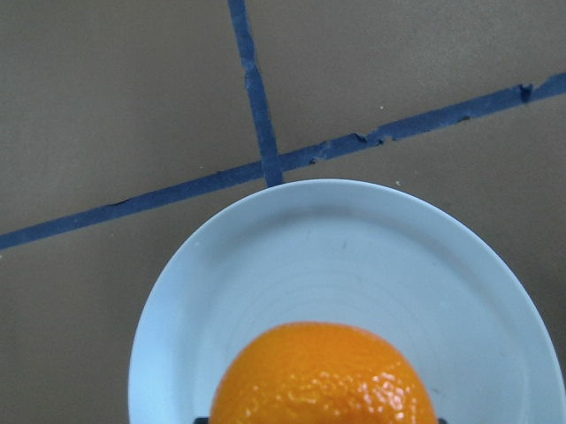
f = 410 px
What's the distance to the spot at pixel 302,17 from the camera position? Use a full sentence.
The spot at pixel 302,17 has a depth from the camera of 0.228 m.
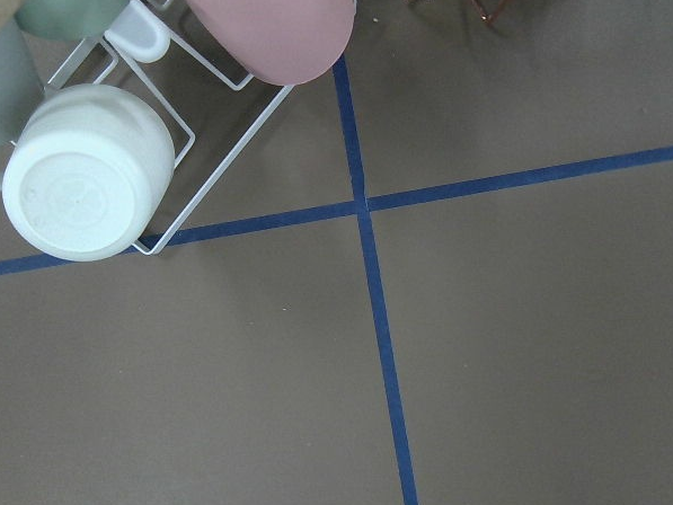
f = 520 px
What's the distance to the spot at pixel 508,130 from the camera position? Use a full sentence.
The spot at pixel 508,130 has a depth from the camera of 0.363 m.
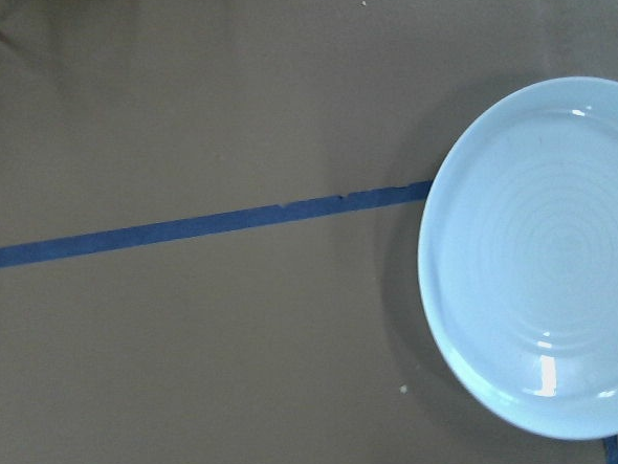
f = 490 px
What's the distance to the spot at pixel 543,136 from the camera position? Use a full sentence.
The spot at pixel 543,136 has a depth from the camera of 0.277 m.
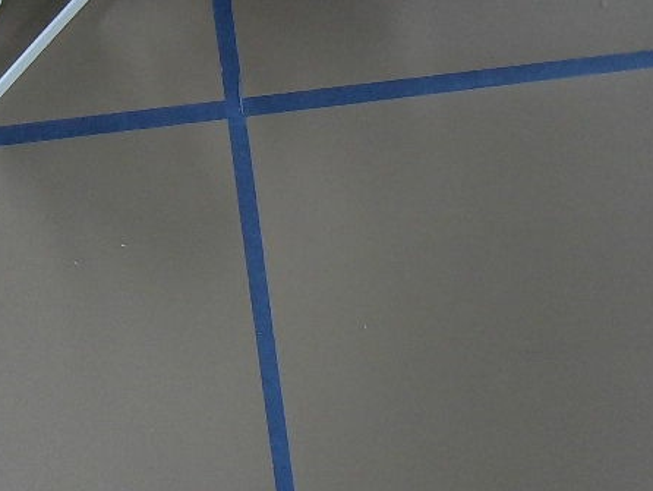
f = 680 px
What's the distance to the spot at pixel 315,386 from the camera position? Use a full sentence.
The spot at pixel 315,386 has a depth from the camera of 0.365 m.
